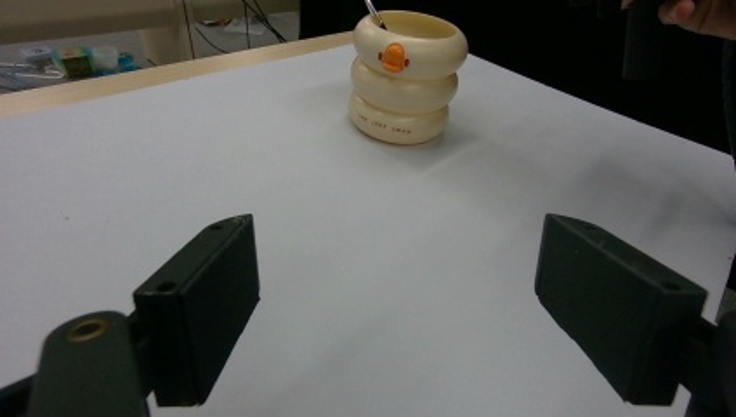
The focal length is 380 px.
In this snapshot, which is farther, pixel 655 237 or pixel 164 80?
pixel 164 80

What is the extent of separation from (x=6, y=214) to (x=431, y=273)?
28.0cm

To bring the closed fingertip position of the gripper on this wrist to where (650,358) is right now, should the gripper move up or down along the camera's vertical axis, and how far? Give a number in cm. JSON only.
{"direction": "down", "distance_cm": 2.1}

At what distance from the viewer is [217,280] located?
0.076m

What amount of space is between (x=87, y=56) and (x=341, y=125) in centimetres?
189.4

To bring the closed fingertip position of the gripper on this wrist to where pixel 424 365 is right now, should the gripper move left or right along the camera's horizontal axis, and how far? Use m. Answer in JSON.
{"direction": "right", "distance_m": 0.021}

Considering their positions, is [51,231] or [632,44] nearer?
[51,231]

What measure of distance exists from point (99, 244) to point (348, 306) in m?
0.162

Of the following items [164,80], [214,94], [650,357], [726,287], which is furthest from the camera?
[164,80]

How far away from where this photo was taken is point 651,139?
0.445 metres

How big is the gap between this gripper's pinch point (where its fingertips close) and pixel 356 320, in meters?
0.121

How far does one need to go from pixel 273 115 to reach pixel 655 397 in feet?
1.203

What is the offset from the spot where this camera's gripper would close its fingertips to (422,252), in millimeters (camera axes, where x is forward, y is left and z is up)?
(152, -29, -23)

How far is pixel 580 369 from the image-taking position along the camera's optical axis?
0.213m

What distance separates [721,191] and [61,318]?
1.811 ft

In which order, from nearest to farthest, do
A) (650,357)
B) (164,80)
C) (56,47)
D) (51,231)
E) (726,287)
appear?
(650,357) < (51,231) < (726,287) < (164,80) < (56,47)

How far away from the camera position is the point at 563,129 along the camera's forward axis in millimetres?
438

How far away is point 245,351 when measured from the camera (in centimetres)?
19.7

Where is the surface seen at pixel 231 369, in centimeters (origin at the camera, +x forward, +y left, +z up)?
(18.9, 6.9, -8.1)

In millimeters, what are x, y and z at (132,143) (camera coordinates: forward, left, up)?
(318, 200, 56)

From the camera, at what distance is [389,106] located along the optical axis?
0.332m

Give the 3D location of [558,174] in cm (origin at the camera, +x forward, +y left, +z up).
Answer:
(36.4, -18.4, 3.3)

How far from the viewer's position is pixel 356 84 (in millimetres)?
343

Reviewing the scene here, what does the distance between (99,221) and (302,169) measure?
0.148 m

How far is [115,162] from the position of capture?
0.971ft

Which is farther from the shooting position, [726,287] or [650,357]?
[726,287]

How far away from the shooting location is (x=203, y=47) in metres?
1.929
